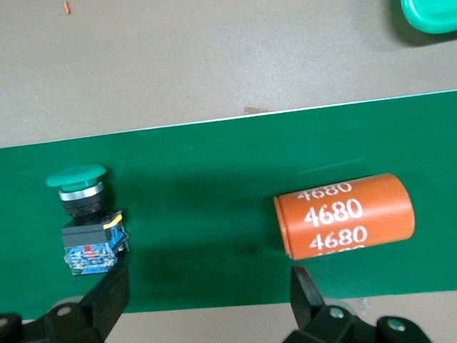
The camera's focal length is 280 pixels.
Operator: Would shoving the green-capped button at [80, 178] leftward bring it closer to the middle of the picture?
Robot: No
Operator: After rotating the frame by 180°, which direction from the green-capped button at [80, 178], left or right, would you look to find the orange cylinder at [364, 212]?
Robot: Left
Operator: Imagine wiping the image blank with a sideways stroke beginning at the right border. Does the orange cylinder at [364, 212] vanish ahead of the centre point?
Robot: Yes
